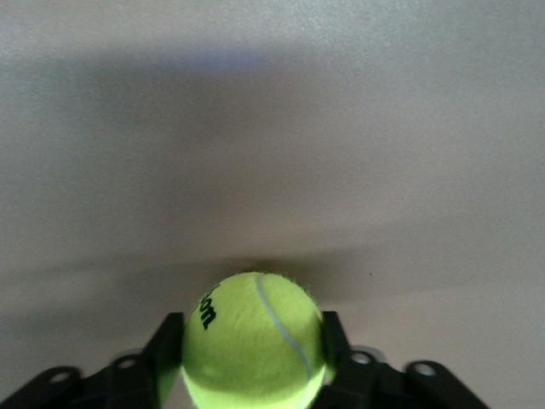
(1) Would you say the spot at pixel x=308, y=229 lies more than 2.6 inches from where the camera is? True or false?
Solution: true
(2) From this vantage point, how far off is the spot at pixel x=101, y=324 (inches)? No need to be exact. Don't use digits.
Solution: seven inches
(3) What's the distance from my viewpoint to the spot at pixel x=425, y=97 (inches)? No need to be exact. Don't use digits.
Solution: five inches
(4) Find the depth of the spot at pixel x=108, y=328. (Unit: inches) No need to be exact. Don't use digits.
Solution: seven inches
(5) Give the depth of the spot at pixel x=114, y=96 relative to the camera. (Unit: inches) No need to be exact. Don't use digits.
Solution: five inches
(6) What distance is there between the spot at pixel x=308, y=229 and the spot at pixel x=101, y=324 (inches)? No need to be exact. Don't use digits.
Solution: five inches
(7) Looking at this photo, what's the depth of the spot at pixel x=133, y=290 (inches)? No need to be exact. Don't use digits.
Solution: seven inches
